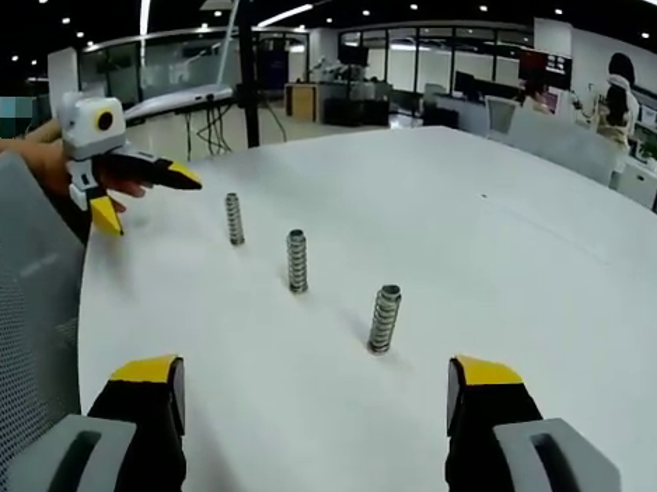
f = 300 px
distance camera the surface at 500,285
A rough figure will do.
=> 27 cm
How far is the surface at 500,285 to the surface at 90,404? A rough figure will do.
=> 37 cm
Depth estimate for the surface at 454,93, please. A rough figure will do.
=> 417 cm
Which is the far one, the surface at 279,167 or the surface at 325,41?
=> The surface at 325,41
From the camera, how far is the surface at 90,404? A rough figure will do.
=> 14 cm
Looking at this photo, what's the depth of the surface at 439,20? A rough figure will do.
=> 402 cm
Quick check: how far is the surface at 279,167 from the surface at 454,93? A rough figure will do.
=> 486 cm
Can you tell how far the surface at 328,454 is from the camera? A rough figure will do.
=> 14 cm
